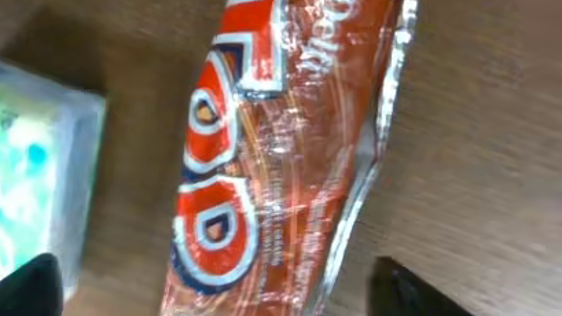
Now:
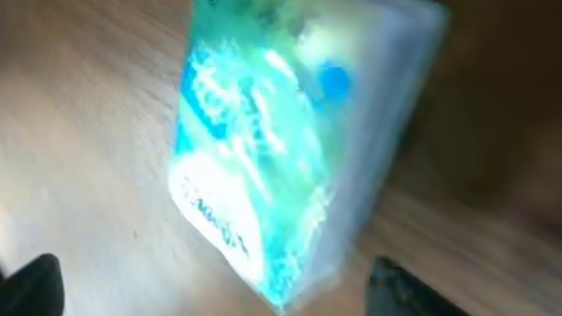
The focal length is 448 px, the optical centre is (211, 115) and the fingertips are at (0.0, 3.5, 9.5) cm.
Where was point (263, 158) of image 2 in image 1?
out of view
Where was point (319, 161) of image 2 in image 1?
[39, 212]
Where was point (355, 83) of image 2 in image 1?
[52, 155]
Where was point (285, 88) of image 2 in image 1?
[6, 165]
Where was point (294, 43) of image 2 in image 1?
[7, 133]
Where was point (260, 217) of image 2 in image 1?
[4, 259]
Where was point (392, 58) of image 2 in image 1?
[71, 135]
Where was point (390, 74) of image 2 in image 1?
[76, 146]
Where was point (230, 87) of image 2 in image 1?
out of view
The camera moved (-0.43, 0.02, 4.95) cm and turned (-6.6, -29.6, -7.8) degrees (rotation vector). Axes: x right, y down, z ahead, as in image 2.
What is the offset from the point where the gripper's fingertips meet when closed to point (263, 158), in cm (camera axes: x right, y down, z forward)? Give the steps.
Match in image 1: out of view, so can't triangulate
Depth ≈ 9.5 cm
Right of the camera = (x - centre x) * depth / focal length = (263 - 211) * 9.5 / 448 = 1.1 cm
Down from the camera = (y - centre y) * depth / focal length = (158 - 115) * 9.5 / 448 = 0.9 cm
Offset = (right, down, depth) - fingertips = (1.1, 0.9, 9.5) - (0.0, 3.5, 9.5) = (1.1, -2.6, 0.0) cm
Would closing now pinch that exact spot? no
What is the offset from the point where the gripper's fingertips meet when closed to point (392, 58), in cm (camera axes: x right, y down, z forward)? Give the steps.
Match in image 1: (71, 135)
Lens distortion: small
Corrected for the turn = (71, 135) rotated by (6.6, 29.6, 7.8) degrees = (310, 80)
Disparity in x = 310 - 392 = -82 px
Pixels from centre = 310 - 211 = 99 px
Depth = (focal length * move right - pixels from centre * move ahead) / disparity = (448 * (-0.43) - 99 * 4.95) / (-82) = (-192.64 - 490.05) / (-82) = -682.69 / (-82) = 8.3 cm
Right of the camera = (x - centre x) * depth / focal length = (392 - 211) * 8.3 / 448 = 3.4 cm
Down from the camera = (y - centre y) * depth / focal length = (58 - 115) * 8.3 / 448 = -1.1 cm
Offset = (right, down, depth) - fingertips = (3.4, -1.1, 8.3) - (0.0, 3.5, 9.5) = (3.4, -4.6, -1.2) cm
Would closing now pinch that exact spot? no
